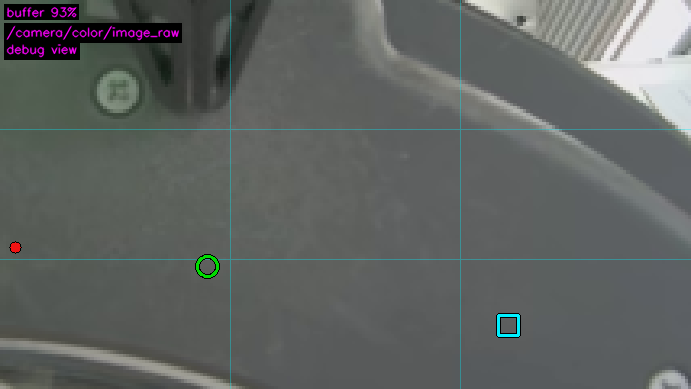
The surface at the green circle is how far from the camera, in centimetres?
11.0 cm.
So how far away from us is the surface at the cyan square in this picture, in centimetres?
12.1 cm.
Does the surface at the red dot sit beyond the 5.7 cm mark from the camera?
Yes.
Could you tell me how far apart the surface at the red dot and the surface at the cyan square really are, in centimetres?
9.1 cm.
